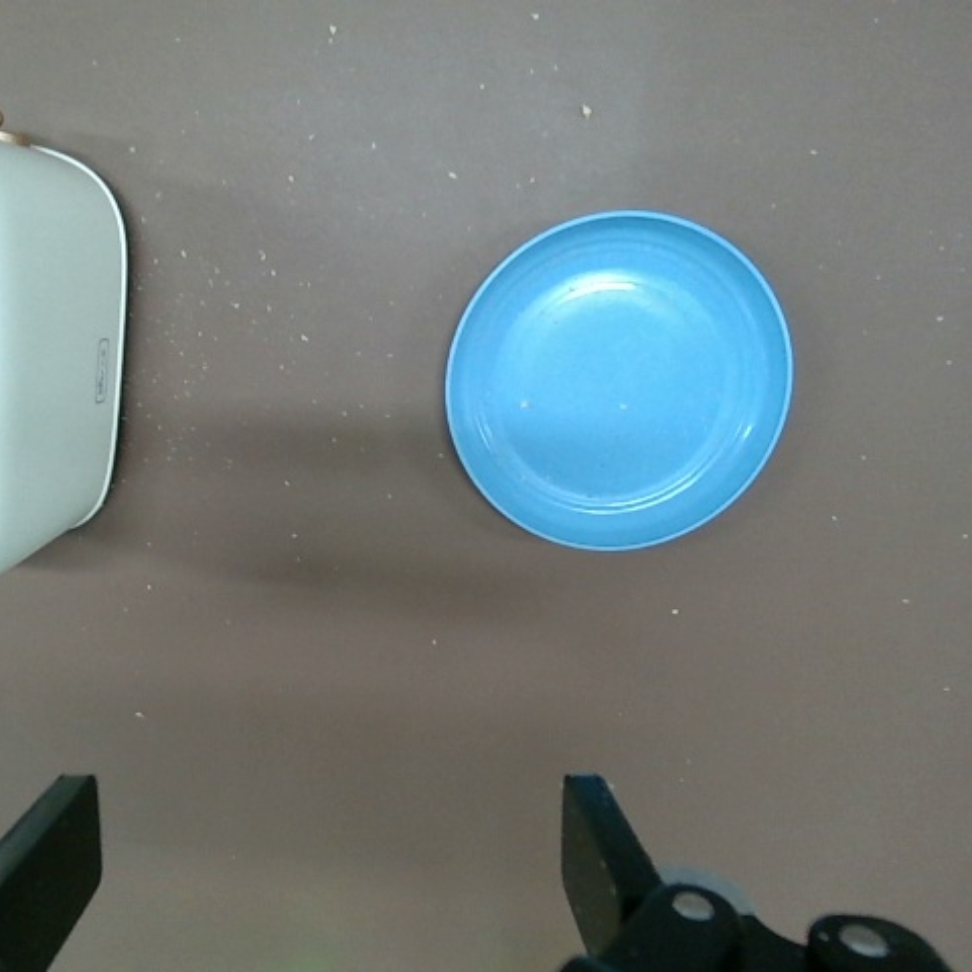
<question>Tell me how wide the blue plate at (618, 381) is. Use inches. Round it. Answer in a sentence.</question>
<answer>The real-world width of the blue plate at (618, 381) is close to 8 in.</answer>
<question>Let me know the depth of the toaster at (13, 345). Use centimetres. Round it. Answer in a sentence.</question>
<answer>Relative to the camera, the toaster at (13, 345) sits at a depth of 35 cm.</answer>
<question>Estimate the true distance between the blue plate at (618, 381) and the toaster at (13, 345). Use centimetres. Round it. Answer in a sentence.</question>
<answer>Measured in 3D, the distance from the blue plate at (618, 381) to the toaster at (13, 345) is 33 cm.</answer>
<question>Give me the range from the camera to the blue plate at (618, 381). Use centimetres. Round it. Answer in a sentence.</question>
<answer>Along the camera's viewing axis, the blue plate at (618, 381) is 47 cm out.</answer>
